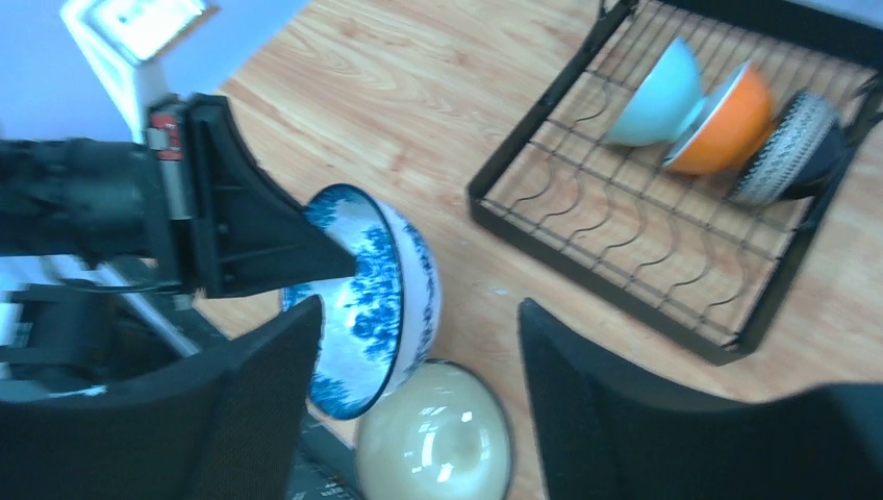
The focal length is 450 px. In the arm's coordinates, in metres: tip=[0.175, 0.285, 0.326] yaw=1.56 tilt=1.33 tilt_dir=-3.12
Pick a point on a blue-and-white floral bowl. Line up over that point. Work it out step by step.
Blue-and-white floral bowl: pixel (381, 304)
Where the gripper would land: (473, 400)
Offset right in the picture ~ -0.041 m
Offset up in the picture ~ 0.037 m
Picture right, in the arm's axes = (cos(yaw), sin(yaw)) = (cos(1.56), sin(1.56)) = (0.011, 1.000)
Picture up, in the arm's axes = (-sin(yaw), cos(yaw)) = (-1.000, 0.011)
Move = offset right * picture right + offset up * picture up = -0.041 * (0.011, 1.000) + 0.037 * (-1.000, 0.011) = (-0.037, -0.041) m
Target = tip + move = (0.175, 0.285) + (-0.037, -0.041) = (0.138, 0.244) m
Length of the move = sqrt((-0.037)**2 + (-0.041)**2) = 0.055 m
Lined up before the move (within 0.02 m)? 0.055 >= 0.02, so no
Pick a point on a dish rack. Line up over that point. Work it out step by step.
Dish rack: pixel (690, 259)
Where the gripper would land: (473, 400)
Offset right in the picture ~ 0.222 m
Offset up in the picture ~ 0.144 m
Picture right, in the arm's axes = (cos(yaw), sin(yaw)) = (cos(1.56), sin(1.56)) = (0.011, 1.000)
Picture up, in the arm's axes = (-sin(yaw), cos(yaw)) = (-1.000, 0.011)
Move = offset right * picture right + offset up * picture up = 0.222 * (0.011, 1.000) + 0.144 * (-1.000, 0.011) = (-0.142, 0.224) m
Target = tip + move = (0.175, 0.285) + (-0.142, 0.224) = (0.033, 0.509) m
Length of the move = sqrt((-0.142)**2 + 0.224**2) = 0.265 m
Lined up before the move (within 0.02 m)? 0.265 >= 0.02, so no
